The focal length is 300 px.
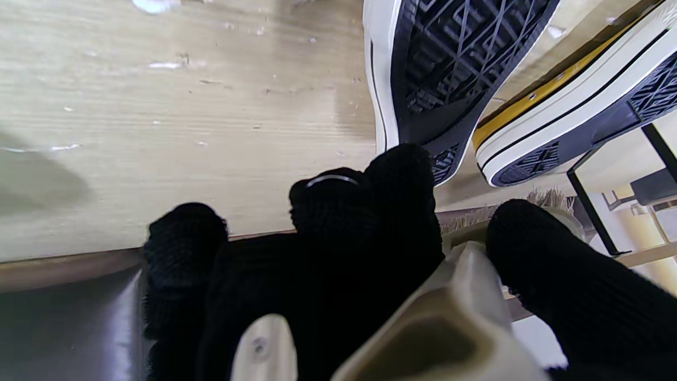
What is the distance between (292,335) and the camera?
68 mm

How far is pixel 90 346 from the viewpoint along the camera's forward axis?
0.362 m

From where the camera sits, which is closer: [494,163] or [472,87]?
[472,87]

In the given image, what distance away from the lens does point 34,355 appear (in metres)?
0.342

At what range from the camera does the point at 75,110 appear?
176 mm

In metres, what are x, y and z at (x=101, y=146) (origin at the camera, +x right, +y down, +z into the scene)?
(-0.163, -0.030, 0.208)

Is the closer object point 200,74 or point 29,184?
point 200,74

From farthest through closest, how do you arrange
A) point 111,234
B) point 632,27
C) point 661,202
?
1. point 661,202
2. point 111,234
3. point 632,27

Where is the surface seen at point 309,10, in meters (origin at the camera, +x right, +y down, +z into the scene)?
(-0.015, -0.091, 0.153)

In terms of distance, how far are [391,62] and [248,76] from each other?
9.9cm

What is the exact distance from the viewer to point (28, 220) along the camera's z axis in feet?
0.895

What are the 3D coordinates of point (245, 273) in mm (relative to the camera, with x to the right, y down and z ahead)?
(-23, 20, 75)

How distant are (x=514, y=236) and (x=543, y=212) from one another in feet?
0.055

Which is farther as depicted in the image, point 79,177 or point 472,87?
point 79,177

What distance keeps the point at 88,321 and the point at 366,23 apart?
18.27 inches

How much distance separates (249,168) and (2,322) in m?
0.352

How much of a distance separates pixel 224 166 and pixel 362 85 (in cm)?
14.0

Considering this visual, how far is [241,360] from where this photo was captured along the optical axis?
2.52 inches

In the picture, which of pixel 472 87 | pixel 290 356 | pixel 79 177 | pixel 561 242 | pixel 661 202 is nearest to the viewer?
pixel 290 356

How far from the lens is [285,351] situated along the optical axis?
65 millimetres

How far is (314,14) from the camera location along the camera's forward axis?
155 mm

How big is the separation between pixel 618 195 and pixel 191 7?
1.072 metres

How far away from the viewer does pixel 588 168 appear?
0.530 meters
